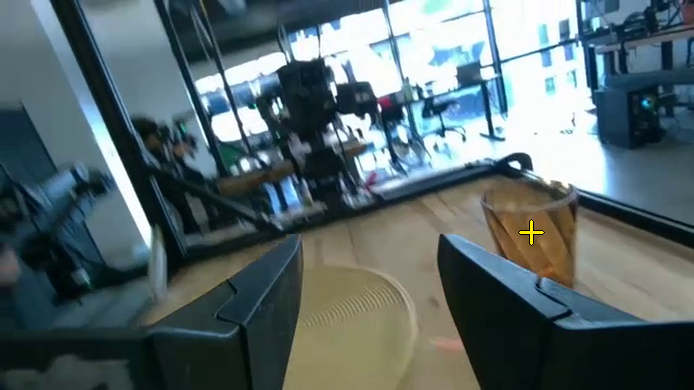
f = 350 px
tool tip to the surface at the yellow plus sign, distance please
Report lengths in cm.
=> about 27.4 cm
